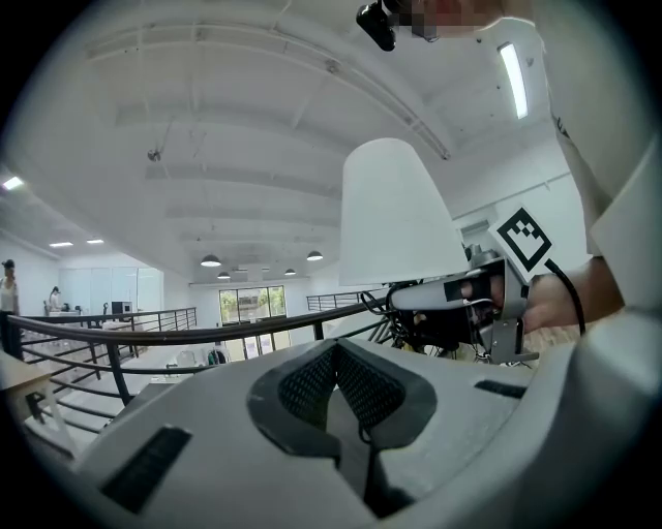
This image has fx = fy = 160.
distance from camera to the point at (210, 235) = 16 ft
farther from lens, the point at (219, 197) or the point at (308, 319) = the point at (219, 197)
camera range to the point at (324, 162) = 10 ft
